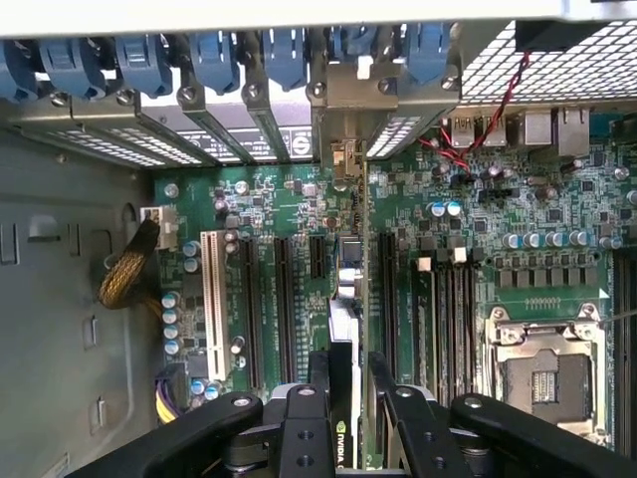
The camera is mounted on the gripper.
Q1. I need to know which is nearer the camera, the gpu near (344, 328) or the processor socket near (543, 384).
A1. The gpu

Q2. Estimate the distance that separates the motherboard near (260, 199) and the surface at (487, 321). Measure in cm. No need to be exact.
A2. 15 cm

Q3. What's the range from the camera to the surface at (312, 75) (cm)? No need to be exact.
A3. 12 cm

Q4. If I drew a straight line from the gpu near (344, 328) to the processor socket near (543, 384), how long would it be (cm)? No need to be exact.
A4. 16 cm

